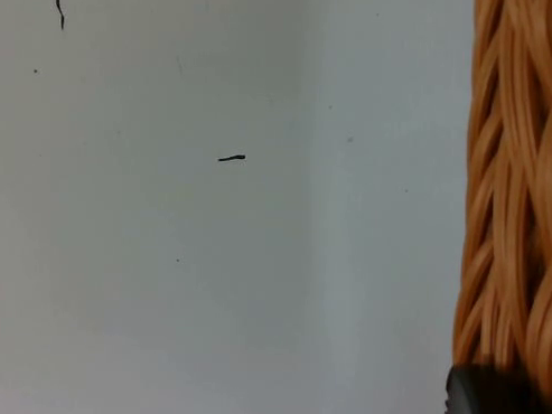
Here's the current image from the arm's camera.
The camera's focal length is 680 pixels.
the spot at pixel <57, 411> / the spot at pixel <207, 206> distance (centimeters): 12.1
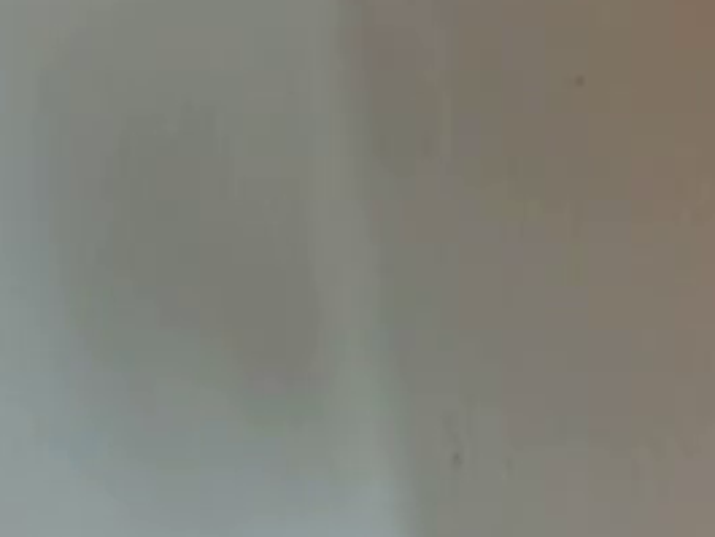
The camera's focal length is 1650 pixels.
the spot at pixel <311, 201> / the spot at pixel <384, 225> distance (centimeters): 0.8
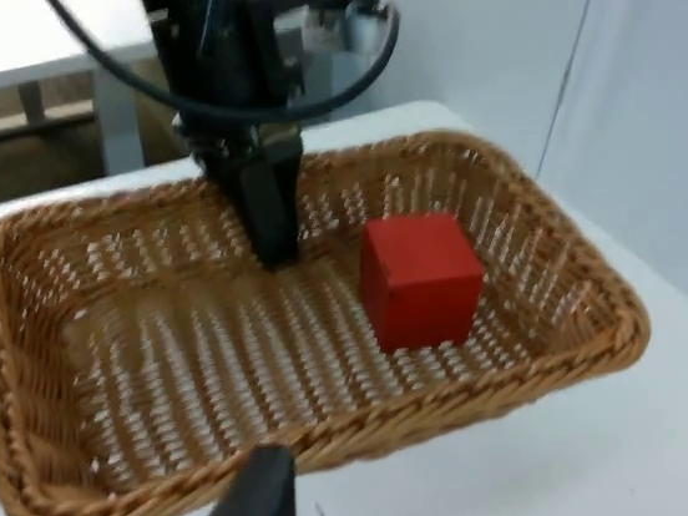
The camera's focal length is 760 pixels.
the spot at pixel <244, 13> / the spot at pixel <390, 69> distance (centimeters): 81.9
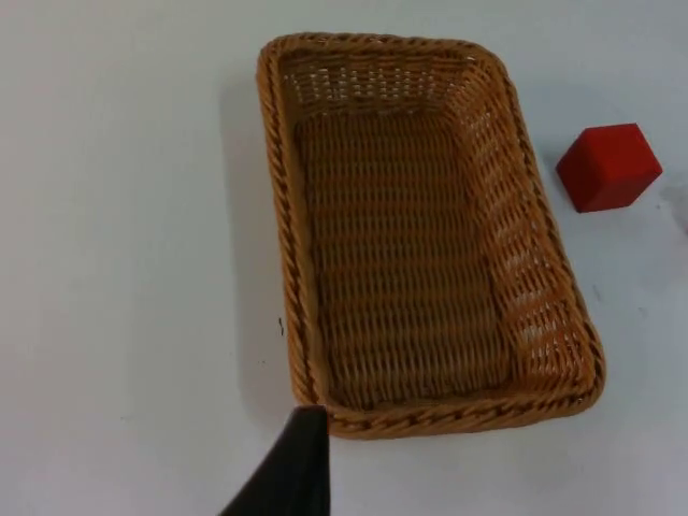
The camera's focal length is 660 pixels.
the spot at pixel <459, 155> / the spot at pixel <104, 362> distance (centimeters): 30.2
